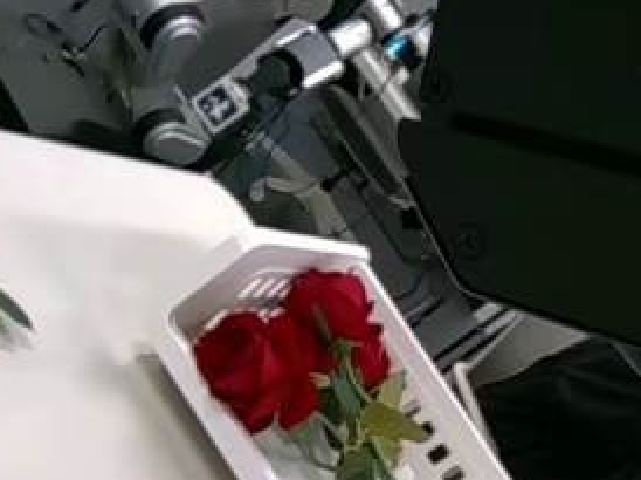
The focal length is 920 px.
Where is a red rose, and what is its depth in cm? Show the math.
Pixel: (342, 305)
Endpoints: (284, 301), (370, 308)
Span in pixels = sqrt((370 - 284)^2 + (308 - 301)^2) = 86 px
Real span ≈ 7.2 cm
Depth = focal length * real span / span in pixels = 920 * 7.2 / 86 = 77.0 cm
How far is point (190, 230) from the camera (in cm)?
87.3
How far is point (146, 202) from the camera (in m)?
0.828
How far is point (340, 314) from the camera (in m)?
0.753
